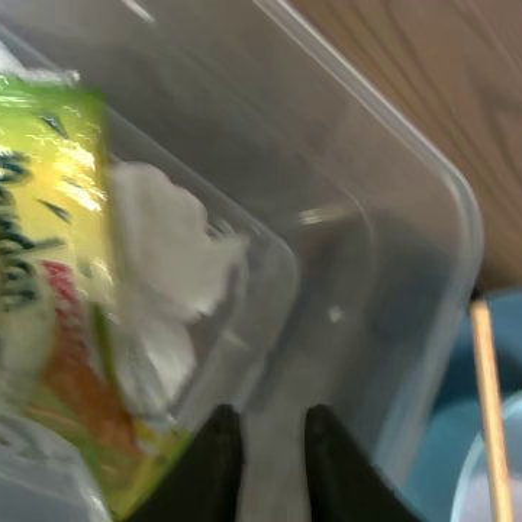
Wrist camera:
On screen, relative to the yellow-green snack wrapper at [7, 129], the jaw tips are lower.
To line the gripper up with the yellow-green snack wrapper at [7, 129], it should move 0.062 m to the left and 0.051 m up.
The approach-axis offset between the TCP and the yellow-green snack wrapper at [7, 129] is 0.044 m.
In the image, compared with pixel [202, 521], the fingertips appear higher.
